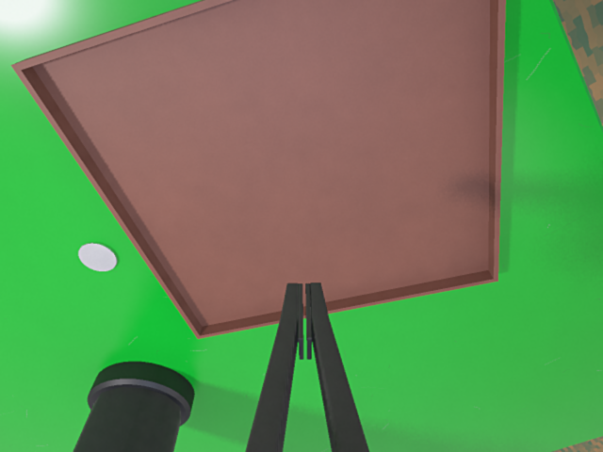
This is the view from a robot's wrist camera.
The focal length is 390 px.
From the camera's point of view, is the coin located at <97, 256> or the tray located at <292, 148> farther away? The coin
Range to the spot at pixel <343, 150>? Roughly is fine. 9 inches
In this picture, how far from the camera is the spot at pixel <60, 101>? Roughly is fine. 8 inches
